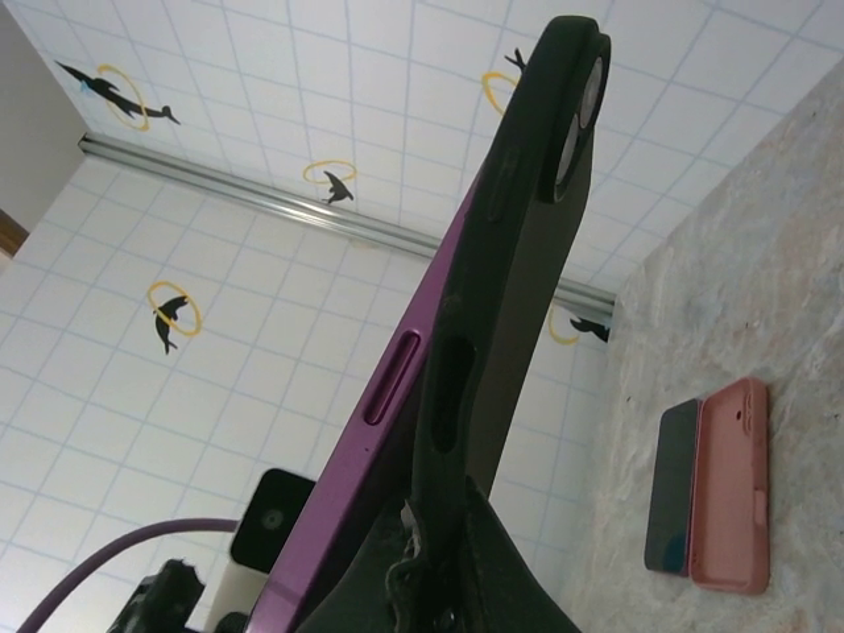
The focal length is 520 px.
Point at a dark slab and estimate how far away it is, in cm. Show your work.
Location: (673, 482)
Edges: (664, 571), (678, 405)
Apparent size = sqrt((678 - 664)^2 + (571 - 405)^2) = 167 px
Actual size: about 14.4 cm
Depth = focal length * actual size / apparent size = 520 * 14.4 / 167 = 44.8 cm
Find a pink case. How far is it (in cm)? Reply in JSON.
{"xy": [732, 482], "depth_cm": 37.4}
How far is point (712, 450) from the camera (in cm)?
41.0
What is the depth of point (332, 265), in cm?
86.7
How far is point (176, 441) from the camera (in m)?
0.741
